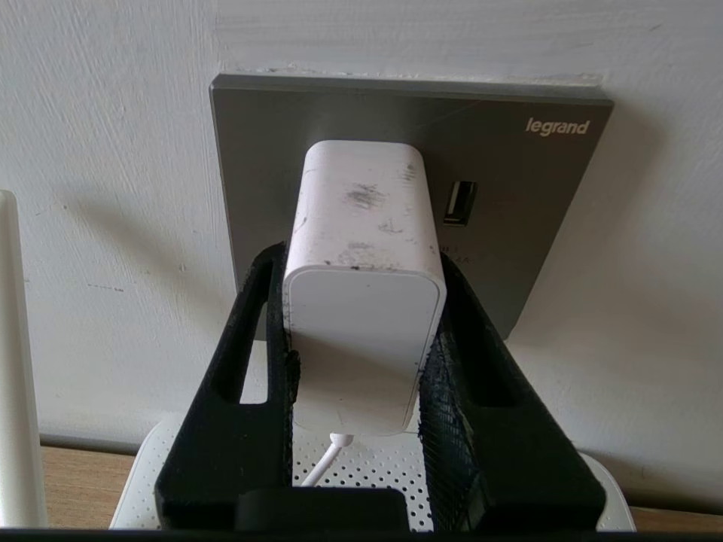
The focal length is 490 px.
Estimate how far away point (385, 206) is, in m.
0.11
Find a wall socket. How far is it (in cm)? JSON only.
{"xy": [467, 135], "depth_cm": 12.2}
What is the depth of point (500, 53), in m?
0.12
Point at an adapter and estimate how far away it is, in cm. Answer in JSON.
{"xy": [363, 285], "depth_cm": 9.4}
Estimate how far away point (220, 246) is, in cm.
17.3
